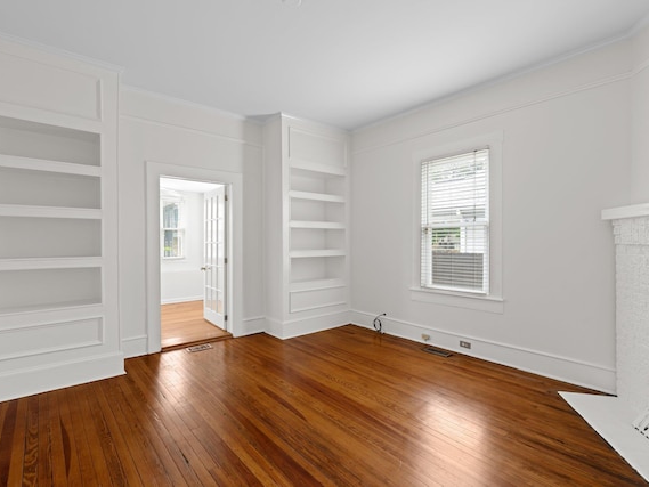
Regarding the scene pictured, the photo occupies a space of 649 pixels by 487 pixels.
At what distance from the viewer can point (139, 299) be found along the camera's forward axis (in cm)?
375

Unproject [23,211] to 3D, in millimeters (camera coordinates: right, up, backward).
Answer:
(-2579, 273, -2793)

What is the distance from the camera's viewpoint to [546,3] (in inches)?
98.7

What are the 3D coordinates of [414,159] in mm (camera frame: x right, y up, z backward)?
(1167, 1100, -4465)

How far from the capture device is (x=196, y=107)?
165 inches

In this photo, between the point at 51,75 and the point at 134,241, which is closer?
the point at 51,75

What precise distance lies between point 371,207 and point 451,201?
1.23m

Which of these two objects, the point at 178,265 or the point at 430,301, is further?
the point at 178,265

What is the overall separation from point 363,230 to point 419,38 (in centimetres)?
275

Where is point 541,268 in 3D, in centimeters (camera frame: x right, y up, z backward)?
(210, -25, -338)

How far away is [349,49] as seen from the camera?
305 centimetres

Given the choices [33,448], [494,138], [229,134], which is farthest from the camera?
[229,134]

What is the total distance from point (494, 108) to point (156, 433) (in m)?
4.29

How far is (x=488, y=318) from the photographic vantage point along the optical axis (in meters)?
3.76

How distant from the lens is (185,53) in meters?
3.04

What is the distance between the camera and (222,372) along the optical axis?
3.34m

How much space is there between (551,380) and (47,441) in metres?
4.08

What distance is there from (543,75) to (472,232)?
1653 mm

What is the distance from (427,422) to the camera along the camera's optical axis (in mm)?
2499

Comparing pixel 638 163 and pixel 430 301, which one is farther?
pixel 430 301

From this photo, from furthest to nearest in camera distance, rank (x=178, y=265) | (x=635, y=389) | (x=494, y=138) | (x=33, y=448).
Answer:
(x=178, y=265) → (x=494, y=138) → (x=635, y=389) → (x=33, y=448)

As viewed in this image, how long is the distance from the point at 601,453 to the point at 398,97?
370 centimetres

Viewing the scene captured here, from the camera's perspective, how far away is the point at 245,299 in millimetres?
4689
